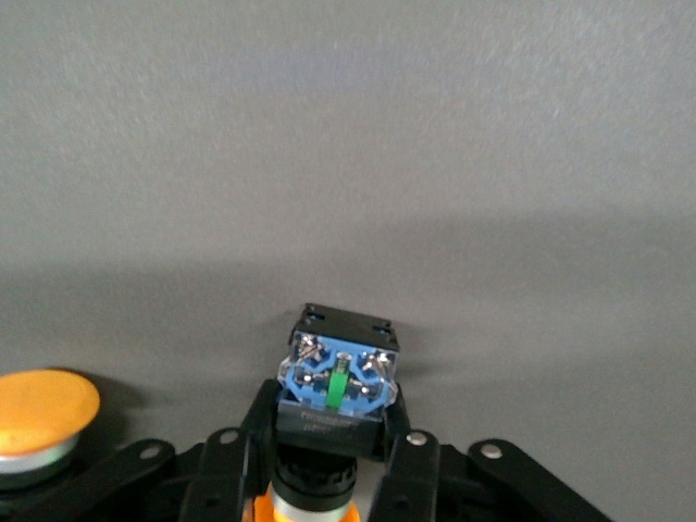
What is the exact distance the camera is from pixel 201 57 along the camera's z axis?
5.30 inches

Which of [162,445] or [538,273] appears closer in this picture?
[162,445]

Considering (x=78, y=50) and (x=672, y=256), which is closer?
(x=78, y=50)

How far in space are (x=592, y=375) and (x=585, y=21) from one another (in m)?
0.127

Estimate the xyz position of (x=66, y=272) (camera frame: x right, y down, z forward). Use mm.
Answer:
(-101, 3, 148)

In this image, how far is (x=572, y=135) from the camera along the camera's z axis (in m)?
0.143

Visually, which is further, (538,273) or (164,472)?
(538,273)

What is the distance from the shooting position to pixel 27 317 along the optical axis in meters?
0.151

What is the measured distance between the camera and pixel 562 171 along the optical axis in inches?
5.74

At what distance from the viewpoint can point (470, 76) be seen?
13.8 cm

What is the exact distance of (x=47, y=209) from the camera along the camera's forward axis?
0.469 ft

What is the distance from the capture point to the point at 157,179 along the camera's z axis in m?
0.142

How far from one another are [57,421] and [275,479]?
72 mm

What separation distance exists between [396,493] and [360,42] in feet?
0.423

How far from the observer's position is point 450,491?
0.104 meters

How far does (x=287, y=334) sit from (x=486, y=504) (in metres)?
0.084

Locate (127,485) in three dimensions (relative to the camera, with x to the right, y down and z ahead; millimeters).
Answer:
(-52, 52, 97)

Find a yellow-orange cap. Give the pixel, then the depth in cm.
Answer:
(46, 412), 13.4 cm
